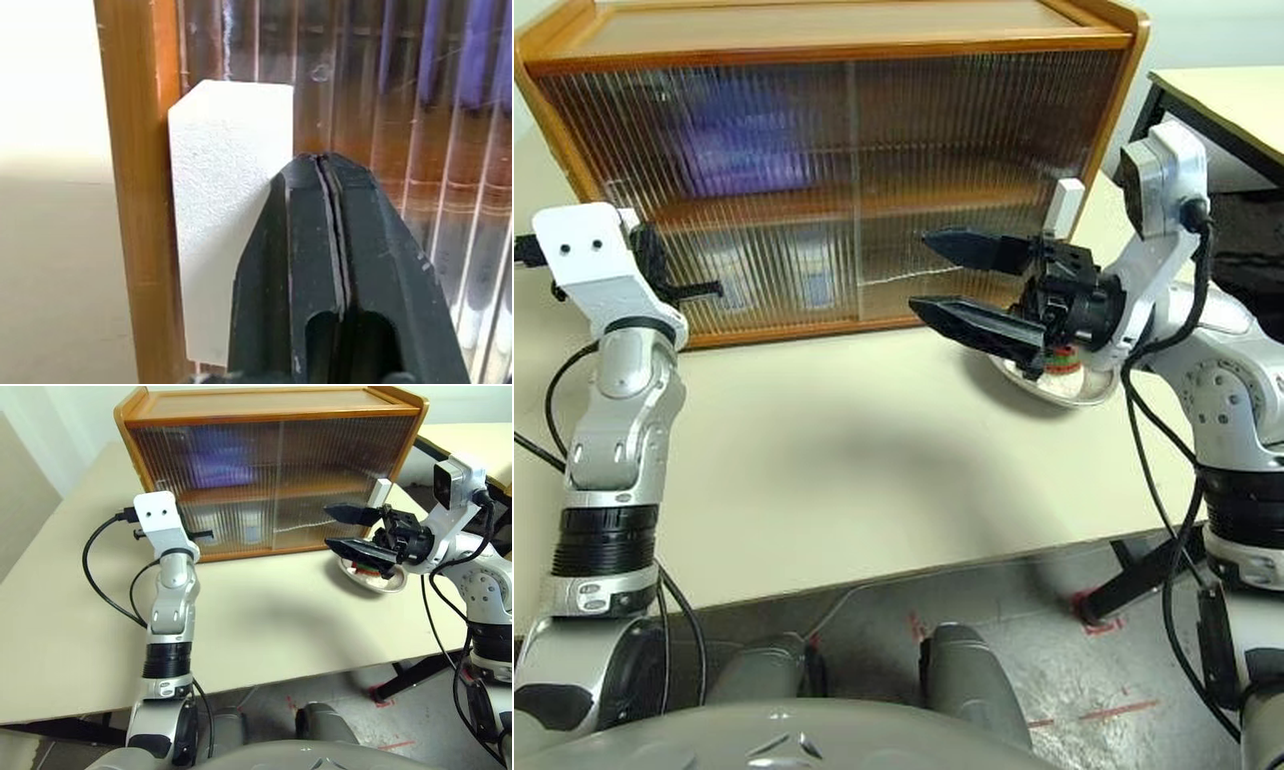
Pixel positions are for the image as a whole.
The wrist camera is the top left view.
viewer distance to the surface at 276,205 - 0.09 meters
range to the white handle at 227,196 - 0.10 meters
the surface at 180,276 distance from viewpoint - 0.11 meters
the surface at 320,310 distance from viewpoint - 0.07 meters
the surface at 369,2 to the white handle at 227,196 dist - 0.04 meters
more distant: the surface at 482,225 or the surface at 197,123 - The surface at 482,225
